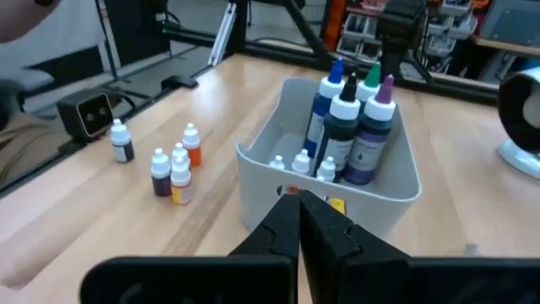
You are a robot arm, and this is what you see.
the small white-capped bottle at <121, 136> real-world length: 4.8 cm
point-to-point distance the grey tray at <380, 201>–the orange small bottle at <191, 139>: 19.9 cm
